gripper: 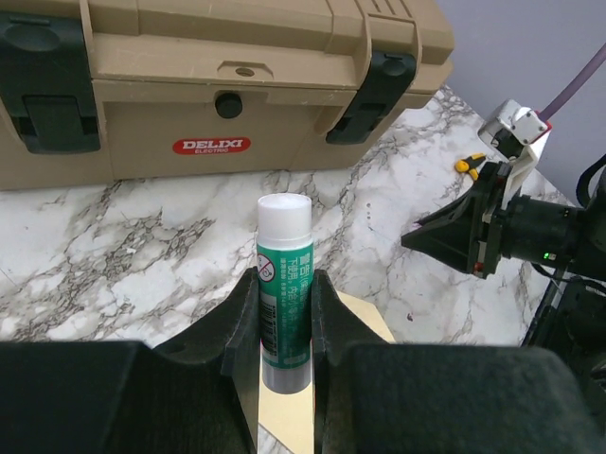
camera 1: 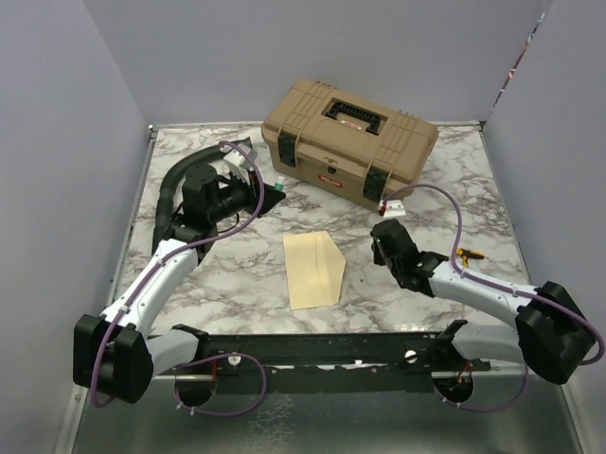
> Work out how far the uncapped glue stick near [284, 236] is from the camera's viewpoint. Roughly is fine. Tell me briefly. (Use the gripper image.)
Maybe 12 centimeters.
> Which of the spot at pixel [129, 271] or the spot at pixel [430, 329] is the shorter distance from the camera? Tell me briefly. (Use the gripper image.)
Closer: the spot at pixel [129, 271]
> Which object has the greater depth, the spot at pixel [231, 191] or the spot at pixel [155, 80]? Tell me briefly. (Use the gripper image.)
The spot at pixel [231, 191] is deeper.
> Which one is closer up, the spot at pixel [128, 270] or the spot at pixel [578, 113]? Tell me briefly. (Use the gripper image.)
Pretty sure it's the spot at pixel [128, 270].
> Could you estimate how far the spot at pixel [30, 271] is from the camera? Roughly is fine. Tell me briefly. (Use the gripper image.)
Somewhere near 33 centimeters.
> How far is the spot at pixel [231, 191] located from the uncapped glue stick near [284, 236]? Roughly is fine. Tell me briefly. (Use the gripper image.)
About 34 centimeters.
